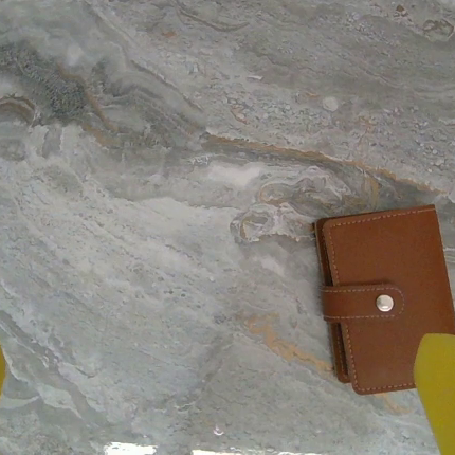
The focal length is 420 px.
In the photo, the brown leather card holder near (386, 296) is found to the right of the gripper.
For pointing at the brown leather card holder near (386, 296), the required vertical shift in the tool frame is down.
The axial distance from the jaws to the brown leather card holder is 12.6 cm.
